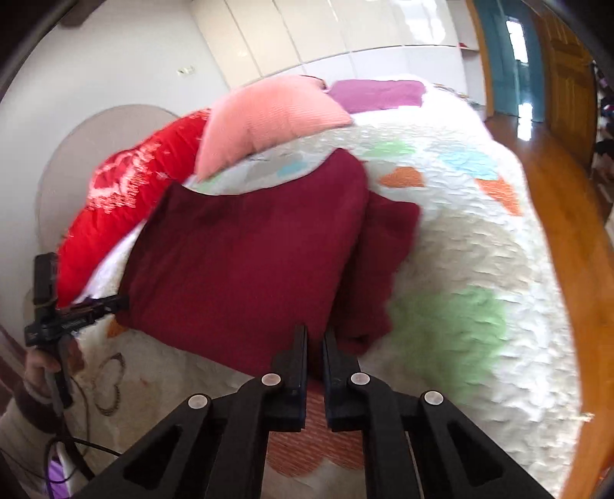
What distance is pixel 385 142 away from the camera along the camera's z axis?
365 mm

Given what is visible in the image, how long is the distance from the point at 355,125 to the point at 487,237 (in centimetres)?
42.4

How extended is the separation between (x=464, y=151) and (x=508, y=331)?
0.304 meters

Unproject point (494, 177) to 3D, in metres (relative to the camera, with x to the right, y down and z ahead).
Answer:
(0.256, -0.130, 0.230)

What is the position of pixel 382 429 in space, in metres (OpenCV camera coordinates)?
(0.020, 0.044, 0.053)

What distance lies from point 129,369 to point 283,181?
0.378 meters

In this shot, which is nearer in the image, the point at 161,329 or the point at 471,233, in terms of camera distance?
the point at 471,233

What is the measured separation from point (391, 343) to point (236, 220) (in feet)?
0.767

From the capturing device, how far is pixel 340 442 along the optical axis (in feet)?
0.413

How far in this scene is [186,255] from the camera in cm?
27.5

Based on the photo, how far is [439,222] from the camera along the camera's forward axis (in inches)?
8.36

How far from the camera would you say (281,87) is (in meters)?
0.459

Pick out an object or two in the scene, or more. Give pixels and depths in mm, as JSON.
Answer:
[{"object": "garment", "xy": [250, 250], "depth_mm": 241}, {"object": "purple cloth", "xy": [376, 94], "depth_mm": 547}]

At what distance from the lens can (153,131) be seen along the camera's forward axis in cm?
127.3

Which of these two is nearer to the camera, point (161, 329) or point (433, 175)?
point (161, 329)

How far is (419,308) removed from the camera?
0.168 m

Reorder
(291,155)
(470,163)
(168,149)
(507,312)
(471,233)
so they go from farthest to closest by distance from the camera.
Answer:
(168,149) > (291,155) > (470,163) > (471,233) > (507,312)

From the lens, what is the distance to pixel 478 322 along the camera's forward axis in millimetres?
141
